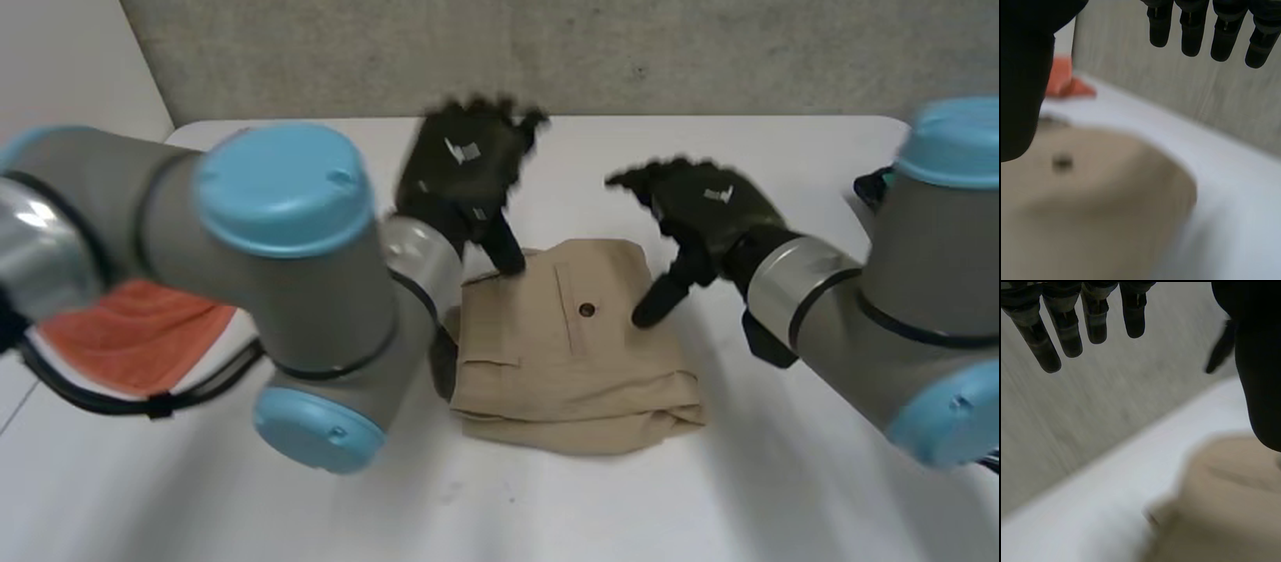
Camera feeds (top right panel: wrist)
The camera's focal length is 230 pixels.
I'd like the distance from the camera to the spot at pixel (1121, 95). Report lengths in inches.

29.7 inches.

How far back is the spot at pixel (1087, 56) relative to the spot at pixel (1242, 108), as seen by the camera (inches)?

11.5 inches.

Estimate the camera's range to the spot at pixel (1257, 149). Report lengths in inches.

22.9 inches.

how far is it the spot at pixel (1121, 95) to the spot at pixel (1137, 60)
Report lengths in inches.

4.9 inches.

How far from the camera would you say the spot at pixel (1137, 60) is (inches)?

29.4 inches.

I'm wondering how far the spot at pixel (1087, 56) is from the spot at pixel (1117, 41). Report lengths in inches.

6.2 inches.

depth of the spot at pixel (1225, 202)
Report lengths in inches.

12.8 inches.

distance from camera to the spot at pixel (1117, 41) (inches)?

30.7 inches.

